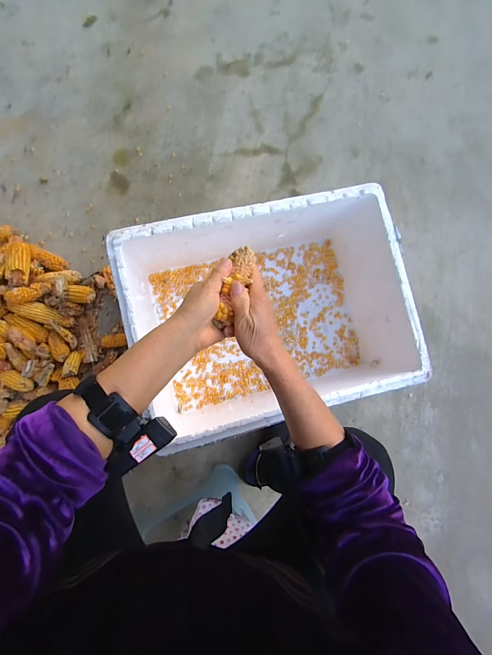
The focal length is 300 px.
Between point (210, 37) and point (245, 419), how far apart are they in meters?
1.19

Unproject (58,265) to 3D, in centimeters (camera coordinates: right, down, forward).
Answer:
(-50.9, -16.9, 81.3)

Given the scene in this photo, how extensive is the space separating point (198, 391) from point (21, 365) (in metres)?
0.46

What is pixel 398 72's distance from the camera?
102.0 centimetres

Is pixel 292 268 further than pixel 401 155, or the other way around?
pixel 401 155

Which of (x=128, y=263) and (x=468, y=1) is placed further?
(x=468, y=1)

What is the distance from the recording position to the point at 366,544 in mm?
297

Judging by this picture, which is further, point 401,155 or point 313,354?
point 401,155

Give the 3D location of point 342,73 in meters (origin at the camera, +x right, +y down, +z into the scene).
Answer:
(0.325, -0.855, 1.005)

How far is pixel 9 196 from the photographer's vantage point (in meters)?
0.85

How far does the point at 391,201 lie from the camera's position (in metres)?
0.97

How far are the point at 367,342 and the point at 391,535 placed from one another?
0.60 m

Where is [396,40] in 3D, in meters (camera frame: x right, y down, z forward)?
(0.530, -1.010, 1.051)

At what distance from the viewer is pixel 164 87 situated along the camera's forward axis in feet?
3.04

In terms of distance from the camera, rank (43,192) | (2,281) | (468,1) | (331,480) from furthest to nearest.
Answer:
(468,1), (43,192), (2,281), (331,480)

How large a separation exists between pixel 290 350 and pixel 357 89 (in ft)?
3.01

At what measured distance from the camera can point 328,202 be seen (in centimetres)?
64.3

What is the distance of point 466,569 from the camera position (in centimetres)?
89.3

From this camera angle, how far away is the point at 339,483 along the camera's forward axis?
1.046 feet

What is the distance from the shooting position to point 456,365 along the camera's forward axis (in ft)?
3.06

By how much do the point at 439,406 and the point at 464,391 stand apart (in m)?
0.09

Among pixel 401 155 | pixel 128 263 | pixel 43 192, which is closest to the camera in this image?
pixel 128 263

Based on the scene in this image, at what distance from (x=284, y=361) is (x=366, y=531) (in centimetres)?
19.0
